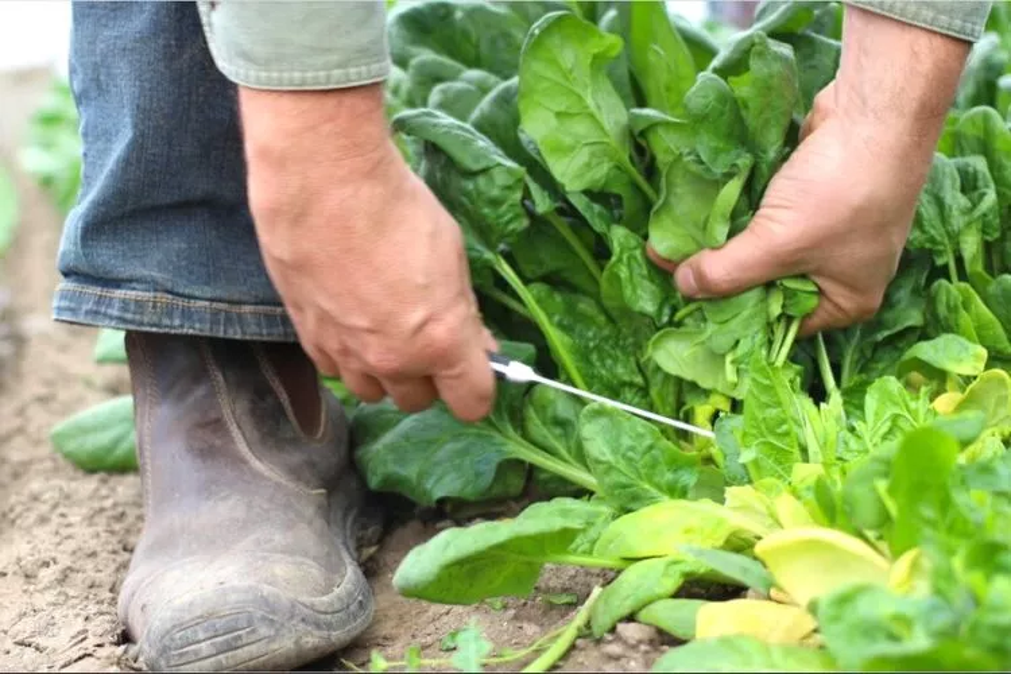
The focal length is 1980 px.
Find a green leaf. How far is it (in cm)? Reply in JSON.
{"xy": [494, 553], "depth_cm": 89.6}
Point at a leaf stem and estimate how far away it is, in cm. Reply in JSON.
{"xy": [539, 321], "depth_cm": 109.4}
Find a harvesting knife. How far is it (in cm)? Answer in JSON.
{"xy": [531, 375], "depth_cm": 101.0}
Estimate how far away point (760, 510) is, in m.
0.91
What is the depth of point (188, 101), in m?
1.05
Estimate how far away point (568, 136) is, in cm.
106.7
